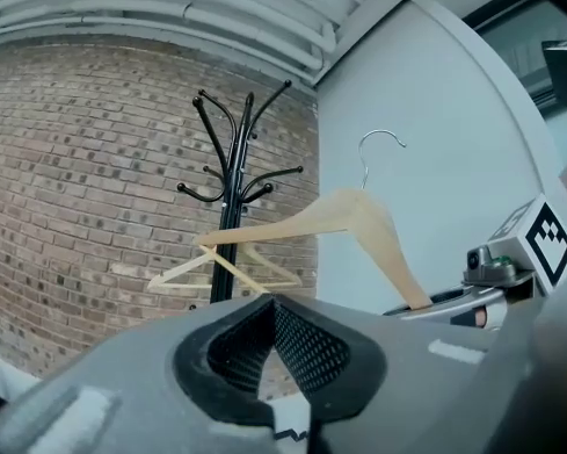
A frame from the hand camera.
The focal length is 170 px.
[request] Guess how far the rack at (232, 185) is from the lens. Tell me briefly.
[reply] 40.1 centimetres, roughly.
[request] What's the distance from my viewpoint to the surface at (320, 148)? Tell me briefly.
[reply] Looks like 114.7 centimetres.
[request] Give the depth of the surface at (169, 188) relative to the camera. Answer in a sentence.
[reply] It's about 67.5 centimetres away.
